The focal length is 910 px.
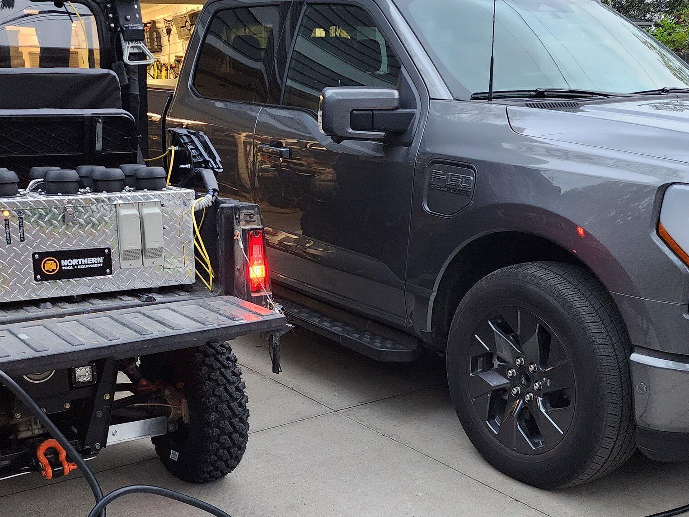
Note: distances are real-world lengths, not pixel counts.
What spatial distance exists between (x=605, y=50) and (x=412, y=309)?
1.55m

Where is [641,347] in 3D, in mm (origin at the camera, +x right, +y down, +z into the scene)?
(1012, 307, 3094)

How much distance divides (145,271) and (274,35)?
7.42ft

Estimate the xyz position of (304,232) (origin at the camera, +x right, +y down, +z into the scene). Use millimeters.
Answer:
(-205, -125, 4715)

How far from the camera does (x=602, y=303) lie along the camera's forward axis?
3.27m

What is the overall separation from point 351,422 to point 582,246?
155 cm

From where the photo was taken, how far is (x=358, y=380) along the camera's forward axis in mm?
4904

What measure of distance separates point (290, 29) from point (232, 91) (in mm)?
598

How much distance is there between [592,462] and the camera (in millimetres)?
3250

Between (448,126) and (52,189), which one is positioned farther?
(448,126)

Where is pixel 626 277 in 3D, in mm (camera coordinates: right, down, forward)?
(953, 68, 3090)

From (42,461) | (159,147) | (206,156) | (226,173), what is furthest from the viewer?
(159,147)

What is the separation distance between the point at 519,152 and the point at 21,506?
2.35m

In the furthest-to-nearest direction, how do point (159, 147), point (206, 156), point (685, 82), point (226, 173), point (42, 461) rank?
1. point (159, 147)
2. point (226, 173)
3. point (685, 82)
4. point (206, 156)
5. point (42, 461)

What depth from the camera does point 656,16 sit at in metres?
29.8

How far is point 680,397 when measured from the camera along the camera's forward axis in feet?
9.81

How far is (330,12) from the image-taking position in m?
4.70

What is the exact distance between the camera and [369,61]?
441cm

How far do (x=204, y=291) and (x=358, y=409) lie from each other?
54.7 inches

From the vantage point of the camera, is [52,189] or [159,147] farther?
[159,147]

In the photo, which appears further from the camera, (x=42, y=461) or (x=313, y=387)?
(x=313, y=387)

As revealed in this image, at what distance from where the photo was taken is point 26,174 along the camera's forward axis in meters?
3.62

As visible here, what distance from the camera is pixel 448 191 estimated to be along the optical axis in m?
3.81
